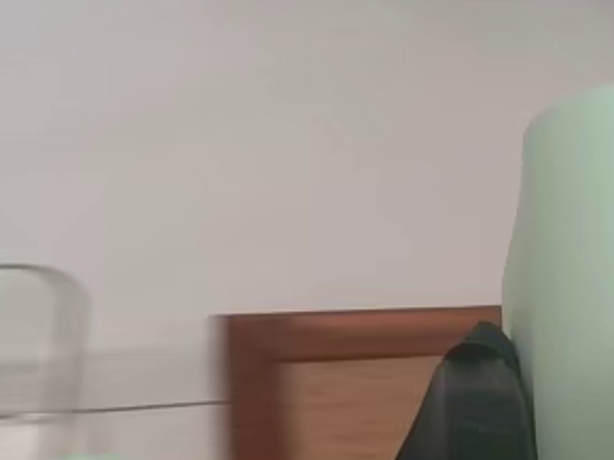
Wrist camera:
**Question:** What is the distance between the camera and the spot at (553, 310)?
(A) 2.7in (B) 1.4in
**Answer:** (A)

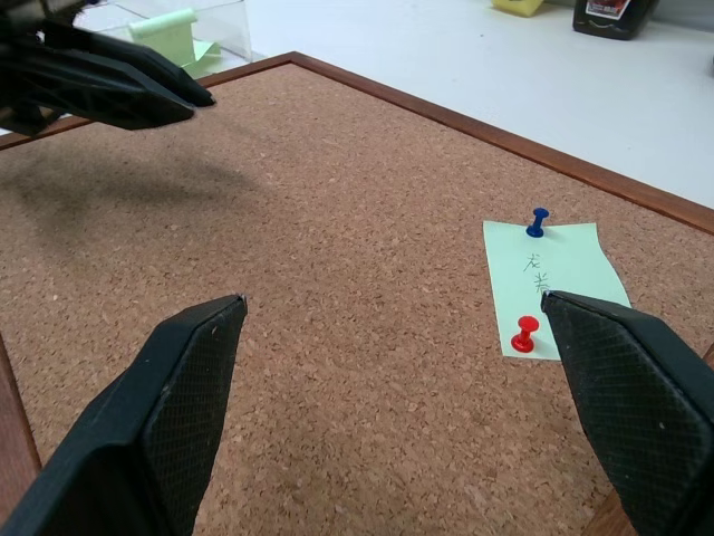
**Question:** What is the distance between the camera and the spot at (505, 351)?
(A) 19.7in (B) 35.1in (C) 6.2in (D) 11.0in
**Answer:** (C)

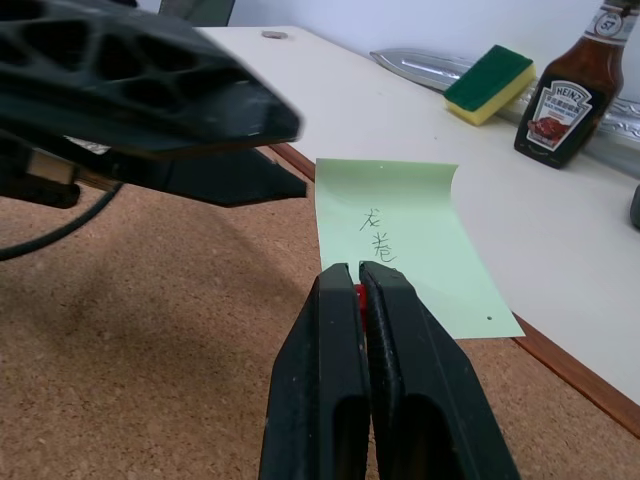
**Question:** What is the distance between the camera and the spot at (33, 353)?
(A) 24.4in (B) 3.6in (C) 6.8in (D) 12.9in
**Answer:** (C)

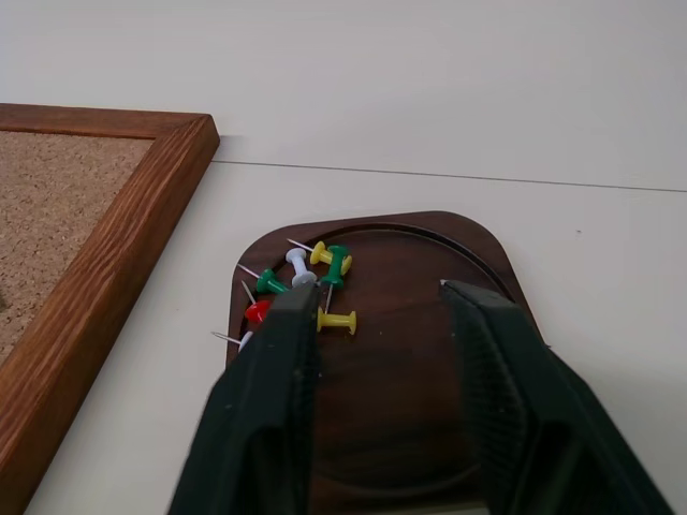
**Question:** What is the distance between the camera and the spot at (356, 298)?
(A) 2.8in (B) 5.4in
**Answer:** (B)

